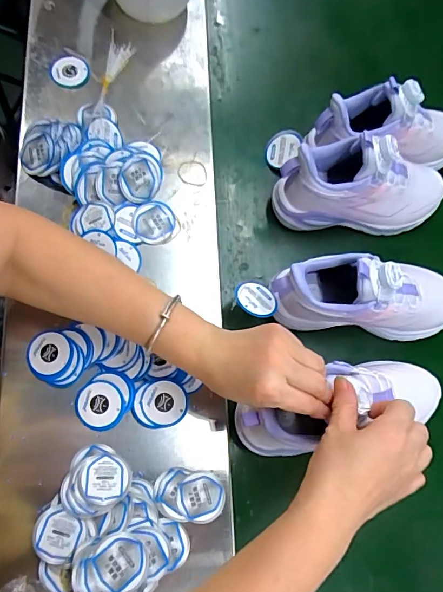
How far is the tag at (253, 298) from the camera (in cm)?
46.6
